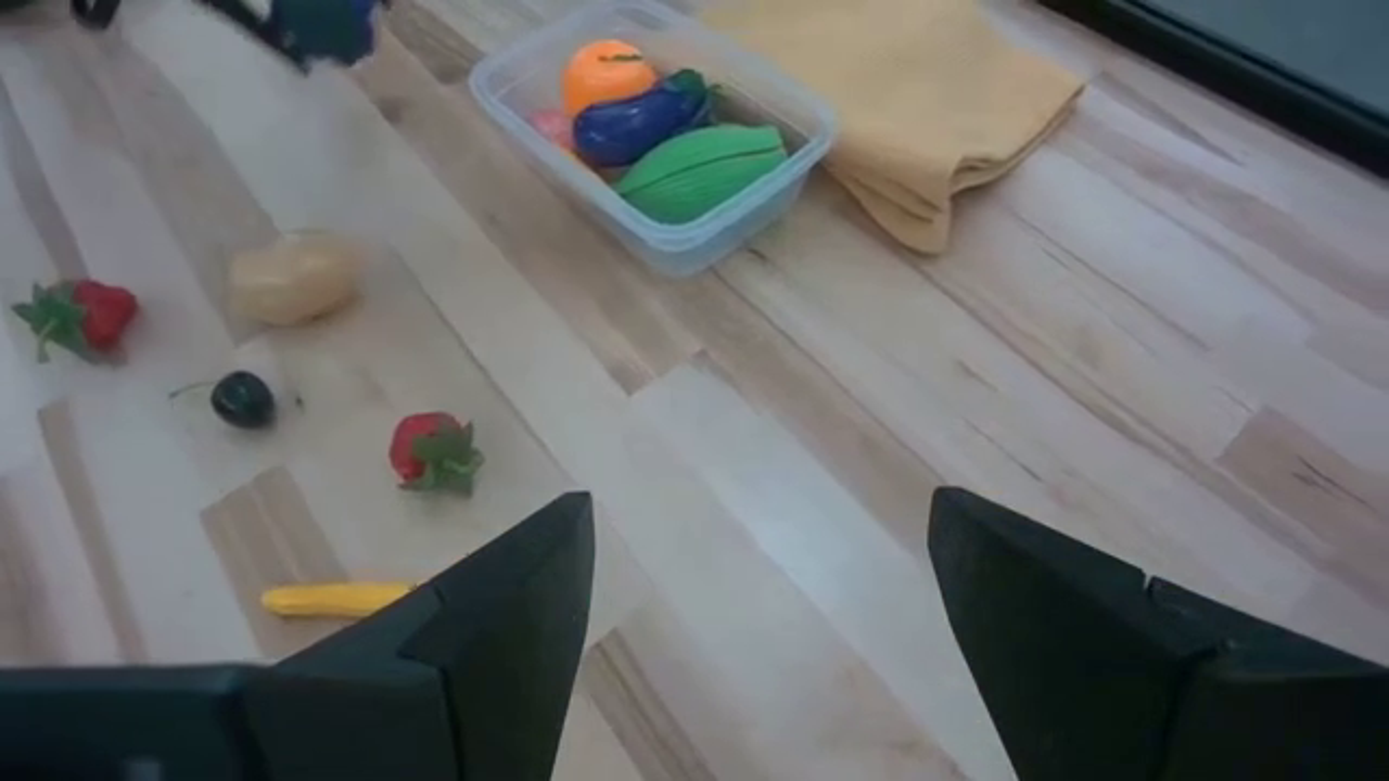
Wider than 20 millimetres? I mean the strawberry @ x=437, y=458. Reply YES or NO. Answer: YES
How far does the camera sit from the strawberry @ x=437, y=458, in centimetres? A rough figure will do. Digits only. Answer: 29
